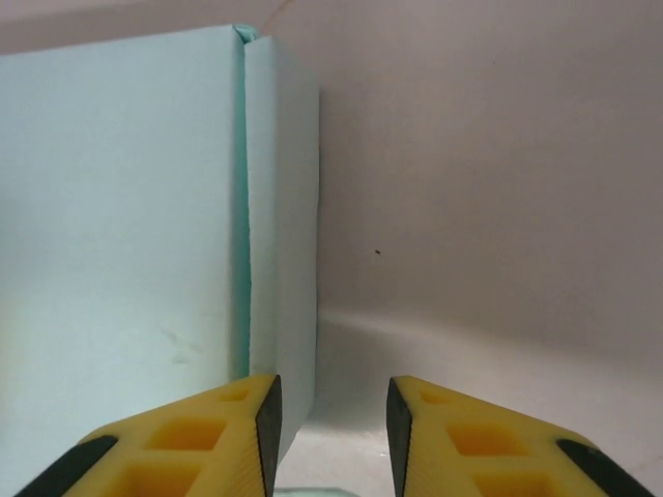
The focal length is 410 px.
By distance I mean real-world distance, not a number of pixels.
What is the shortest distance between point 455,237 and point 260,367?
0.064m

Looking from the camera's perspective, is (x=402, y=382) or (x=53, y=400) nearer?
(x=402, y=382)

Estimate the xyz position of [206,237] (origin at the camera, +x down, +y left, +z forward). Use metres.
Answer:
(-0.003, 0.030, 0.098)

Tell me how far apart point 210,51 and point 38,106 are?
0.055m

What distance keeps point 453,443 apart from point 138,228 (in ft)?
0.287

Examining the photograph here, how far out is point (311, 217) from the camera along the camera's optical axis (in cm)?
12.0

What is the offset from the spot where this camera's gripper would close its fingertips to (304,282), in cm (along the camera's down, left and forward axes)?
(-2.4, 0.9, 2.2)

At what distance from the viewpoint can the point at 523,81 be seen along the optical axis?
4.18 inches

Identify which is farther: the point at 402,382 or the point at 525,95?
the point at 525,95

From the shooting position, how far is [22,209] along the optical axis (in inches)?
4.60

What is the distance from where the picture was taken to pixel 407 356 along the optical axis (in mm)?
124

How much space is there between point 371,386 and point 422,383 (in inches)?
1.87

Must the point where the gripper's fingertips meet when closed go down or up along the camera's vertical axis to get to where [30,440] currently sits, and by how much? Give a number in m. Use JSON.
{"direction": "down", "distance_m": 0.024}

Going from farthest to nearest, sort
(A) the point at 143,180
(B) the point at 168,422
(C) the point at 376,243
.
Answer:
(C) the point at 376,243, (A) the point at 143,180, (B) the point at 168,422

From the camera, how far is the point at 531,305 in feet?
0.366

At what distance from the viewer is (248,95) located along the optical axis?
0.093 metres

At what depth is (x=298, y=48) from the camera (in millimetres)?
124

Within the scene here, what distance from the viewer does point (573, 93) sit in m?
0.103

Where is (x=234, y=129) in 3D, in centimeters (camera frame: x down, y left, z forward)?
(-2.7, 2.2, 9.4)

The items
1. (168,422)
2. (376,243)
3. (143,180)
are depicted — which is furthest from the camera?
(376,243)

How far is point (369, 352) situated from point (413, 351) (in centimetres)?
1.4

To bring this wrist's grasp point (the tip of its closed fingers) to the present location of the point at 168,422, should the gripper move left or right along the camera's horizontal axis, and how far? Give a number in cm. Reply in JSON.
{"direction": "left", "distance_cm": 2.9}

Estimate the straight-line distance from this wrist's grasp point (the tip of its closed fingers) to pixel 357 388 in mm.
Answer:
39

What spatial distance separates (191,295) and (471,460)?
72 mm

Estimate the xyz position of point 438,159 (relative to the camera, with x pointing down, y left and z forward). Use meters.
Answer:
(-0.025, -0.031, 0.115)

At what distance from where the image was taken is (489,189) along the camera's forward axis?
0.112 metres
